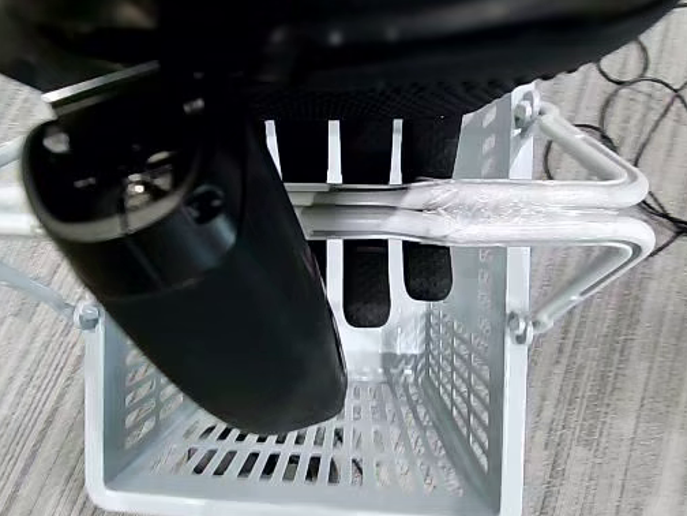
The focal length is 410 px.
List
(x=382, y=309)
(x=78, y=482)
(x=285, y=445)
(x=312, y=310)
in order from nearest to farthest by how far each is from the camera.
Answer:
1. (x=312, y=310)
2. (x=382, y=309)
3. (x=285, y=445)
4. (x=78, y=482)

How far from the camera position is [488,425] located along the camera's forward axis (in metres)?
0.27

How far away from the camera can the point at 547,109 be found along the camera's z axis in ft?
0.73

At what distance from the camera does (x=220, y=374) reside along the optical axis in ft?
0.23

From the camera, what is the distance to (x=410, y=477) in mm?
308

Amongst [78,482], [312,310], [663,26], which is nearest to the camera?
[312,310]

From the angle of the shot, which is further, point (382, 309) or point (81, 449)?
point (81, 449)

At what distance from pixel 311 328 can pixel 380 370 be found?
1.500ft

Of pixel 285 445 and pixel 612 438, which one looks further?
pixel 612 438

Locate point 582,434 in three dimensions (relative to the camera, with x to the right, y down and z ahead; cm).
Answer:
(34.5, 25.4, 61.2)

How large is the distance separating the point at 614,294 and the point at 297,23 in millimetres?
747

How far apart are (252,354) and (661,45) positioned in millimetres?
988

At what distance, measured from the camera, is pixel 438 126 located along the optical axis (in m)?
0.11

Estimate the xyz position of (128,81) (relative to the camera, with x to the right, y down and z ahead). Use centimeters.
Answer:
(-2.8, -2.3, 5.3)

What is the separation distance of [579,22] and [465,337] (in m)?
0.27

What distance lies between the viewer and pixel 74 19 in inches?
1.75

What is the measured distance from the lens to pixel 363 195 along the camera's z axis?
0.10 m

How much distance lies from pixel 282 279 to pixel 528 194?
6.3 centimetres

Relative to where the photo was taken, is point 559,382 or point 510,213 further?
point 559,382

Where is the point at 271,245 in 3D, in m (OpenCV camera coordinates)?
(-0.011, -0.002, 0.063)

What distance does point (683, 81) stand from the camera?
738 millimetres

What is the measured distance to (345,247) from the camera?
0.416 ft

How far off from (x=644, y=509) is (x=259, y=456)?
0.61 metres
